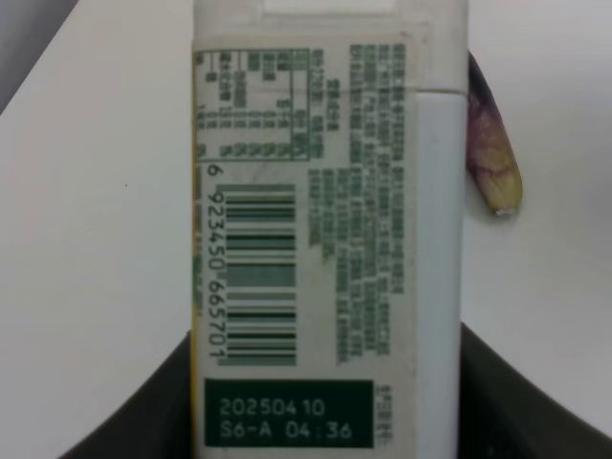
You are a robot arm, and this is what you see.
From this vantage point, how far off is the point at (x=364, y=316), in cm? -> About 8.3 cm
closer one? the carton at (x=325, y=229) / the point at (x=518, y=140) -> The carton at (x=325, y=229)
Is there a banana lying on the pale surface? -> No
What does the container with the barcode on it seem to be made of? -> Plastic, by the look of it
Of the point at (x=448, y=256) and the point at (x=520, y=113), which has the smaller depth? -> The point at (x=448, y=256)
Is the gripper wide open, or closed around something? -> Closed around the white container
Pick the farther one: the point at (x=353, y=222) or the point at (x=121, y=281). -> The point at (x=121, y=281)
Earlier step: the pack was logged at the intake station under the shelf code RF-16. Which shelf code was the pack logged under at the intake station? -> RF-16
